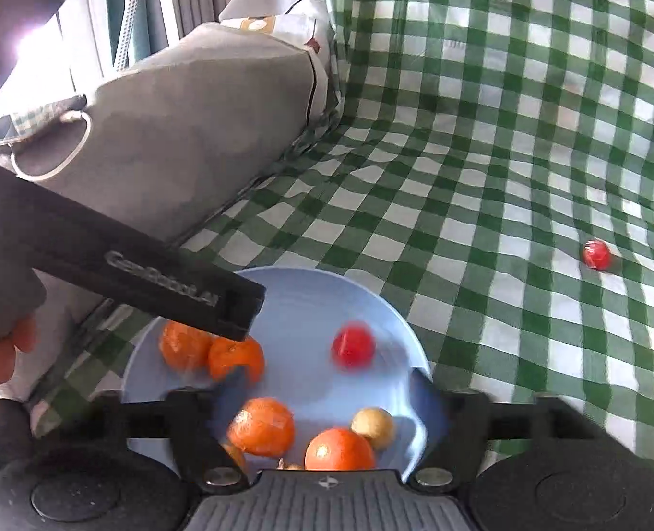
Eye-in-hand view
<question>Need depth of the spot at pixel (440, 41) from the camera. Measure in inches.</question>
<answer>About 17.2 inches.</answer>
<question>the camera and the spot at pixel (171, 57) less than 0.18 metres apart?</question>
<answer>no</answer>
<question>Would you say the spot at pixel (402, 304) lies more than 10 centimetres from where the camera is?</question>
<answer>yes</answer>
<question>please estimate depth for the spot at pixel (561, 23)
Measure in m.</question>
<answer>Estimated at 0.336 metres.</answer>
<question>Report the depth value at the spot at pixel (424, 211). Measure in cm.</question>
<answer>37.1 centimetres or so.</answer>
